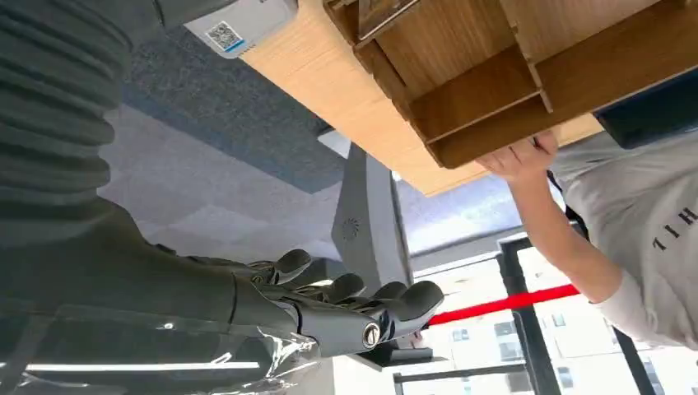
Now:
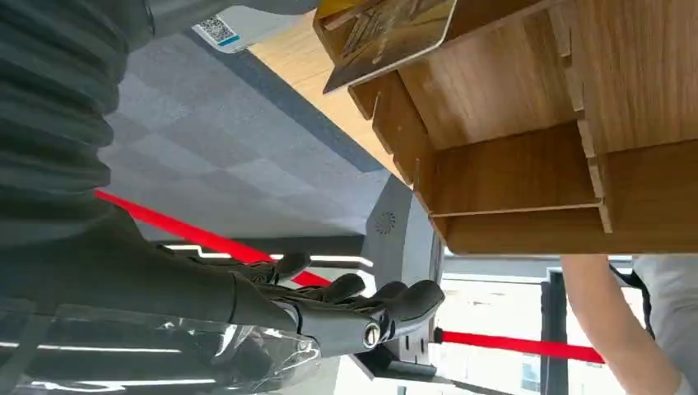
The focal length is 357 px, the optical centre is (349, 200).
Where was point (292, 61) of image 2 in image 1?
[279, 60]
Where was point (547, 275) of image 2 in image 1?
[499, 247]
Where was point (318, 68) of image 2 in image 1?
[300, 63]
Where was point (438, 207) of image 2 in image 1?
[429, 134]
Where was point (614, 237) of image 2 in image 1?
[555, 113]
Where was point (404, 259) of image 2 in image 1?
[377, 261]
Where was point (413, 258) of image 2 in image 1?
[385, 259]
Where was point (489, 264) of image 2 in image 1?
[447, 253]
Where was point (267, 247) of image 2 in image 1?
hidden
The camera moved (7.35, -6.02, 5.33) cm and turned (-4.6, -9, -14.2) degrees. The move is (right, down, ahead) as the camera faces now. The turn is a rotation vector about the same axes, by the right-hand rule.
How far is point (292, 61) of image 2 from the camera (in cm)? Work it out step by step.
Match in image 1: (279, 60)
Lens distortion: small
Corrected for the turn = (279, 60) rotated by (4.6, 9, 14.2) degrees = (375, 21)
Disparity in x = 375 - 292 = 83 px
Pixels from centre = 375 - 349 = 26 px
Depth = (focal length × move right - pixels from centre × move ahead) / disparity = (357 × 7.35 - 26 × 5.33) / 83 = (2623.95 - 138.58) / 83 = 2485.37 / 83 = 29.9 cm
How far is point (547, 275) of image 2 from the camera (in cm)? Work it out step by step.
Match in image 1: (499, 247)
Lens distortion: small
Corrected for the turn = (499, 247) rotated by (4.6, 9, 14.2) degrees = (553, 266)
Disparity in y = 266 - 275 = -9 px, too small to triangulate
Depth by eye ≈ 305.2 cm
